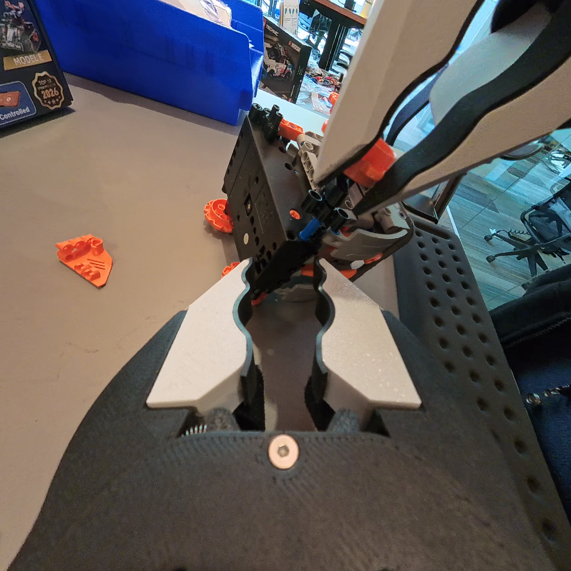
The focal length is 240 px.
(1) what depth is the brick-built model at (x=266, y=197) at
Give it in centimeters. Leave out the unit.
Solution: 14.1
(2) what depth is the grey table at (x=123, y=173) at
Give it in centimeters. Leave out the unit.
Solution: 24.1
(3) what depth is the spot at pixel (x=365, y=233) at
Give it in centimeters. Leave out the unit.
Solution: 13.0
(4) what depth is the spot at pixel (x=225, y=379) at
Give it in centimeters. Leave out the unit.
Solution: 6.7
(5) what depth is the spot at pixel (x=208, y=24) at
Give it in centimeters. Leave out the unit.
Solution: 26.6
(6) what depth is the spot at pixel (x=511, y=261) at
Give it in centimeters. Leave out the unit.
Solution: 249.9
